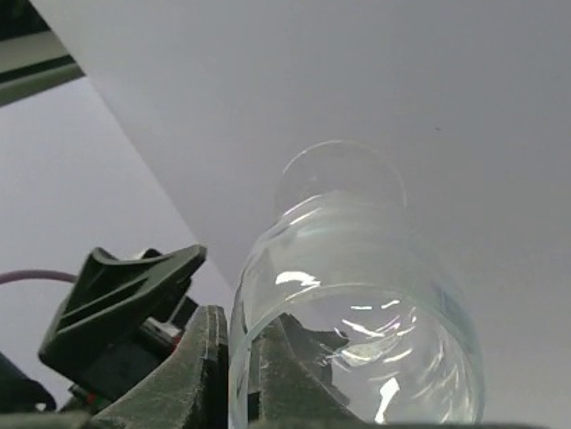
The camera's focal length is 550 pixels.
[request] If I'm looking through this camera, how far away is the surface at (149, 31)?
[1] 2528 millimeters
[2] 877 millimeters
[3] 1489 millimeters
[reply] 2
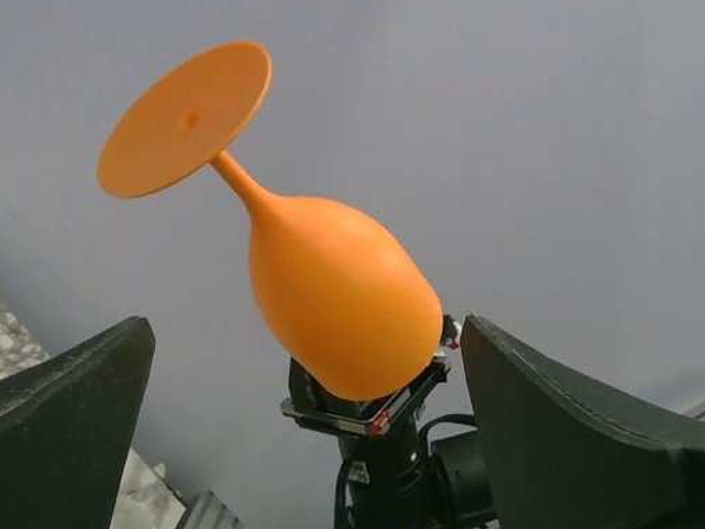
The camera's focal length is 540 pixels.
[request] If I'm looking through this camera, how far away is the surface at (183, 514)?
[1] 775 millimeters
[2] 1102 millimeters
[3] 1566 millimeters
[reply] 1
